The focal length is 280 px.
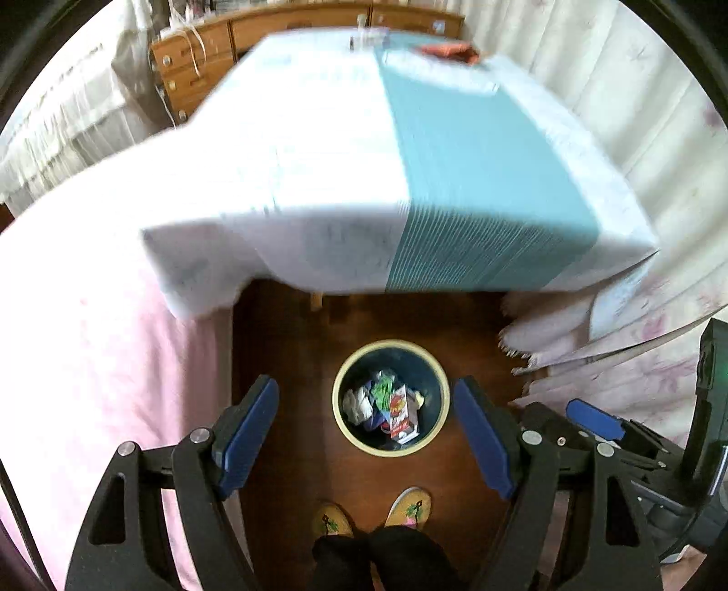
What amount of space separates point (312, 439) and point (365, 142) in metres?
0.718

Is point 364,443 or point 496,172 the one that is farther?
point 364,443

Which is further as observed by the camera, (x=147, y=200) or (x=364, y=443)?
(x=364, y=443)

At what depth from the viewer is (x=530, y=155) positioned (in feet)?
0.811

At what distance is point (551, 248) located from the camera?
245 mm

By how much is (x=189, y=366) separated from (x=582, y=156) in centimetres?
64.2

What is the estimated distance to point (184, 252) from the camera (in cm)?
22.4

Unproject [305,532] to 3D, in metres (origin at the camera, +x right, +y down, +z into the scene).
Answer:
(-0.161, 0.635, 0.595)

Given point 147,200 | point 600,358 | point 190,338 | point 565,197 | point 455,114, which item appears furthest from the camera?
point 600,358

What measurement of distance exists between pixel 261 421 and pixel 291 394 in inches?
27.81

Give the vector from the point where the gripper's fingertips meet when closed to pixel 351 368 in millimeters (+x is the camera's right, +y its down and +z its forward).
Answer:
(-22, 91, 440)

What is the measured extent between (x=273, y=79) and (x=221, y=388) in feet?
1.588

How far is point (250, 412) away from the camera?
0.085 metres

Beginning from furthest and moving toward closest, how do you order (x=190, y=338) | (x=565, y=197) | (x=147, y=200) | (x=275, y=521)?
(x=275, y=521)
(x=190, y=338)
(x=565, y=197)
(x=147, y=200)

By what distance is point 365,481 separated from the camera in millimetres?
674

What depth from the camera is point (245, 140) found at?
220mm

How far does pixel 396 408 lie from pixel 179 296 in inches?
19.44

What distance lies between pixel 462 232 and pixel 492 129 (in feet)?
0.547

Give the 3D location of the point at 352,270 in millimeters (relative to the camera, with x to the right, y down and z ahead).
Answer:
(-10, -36, 276)

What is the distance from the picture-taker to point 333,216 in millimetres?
204

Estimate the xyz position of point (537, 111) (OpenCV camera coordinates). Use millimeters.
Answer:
(294, -331, 315)

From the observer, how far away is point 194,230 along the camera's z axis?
20.1cm

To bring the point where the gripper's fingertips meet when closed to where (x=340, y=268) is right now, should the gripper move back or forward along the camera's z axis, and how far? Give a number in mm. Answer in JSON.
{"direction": "forward", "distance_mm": 140}

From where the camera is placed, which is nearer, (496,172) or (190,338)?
(496,172)

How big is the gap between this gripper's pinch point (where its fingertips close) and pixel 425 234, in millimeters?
147

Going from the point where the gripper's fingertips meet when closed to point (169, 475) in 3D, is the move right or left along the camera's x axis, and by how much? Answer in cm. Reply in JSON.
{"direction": "left", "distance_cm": 5.6}

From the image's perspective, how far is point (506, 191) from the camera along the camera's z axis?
21.5 centimetres
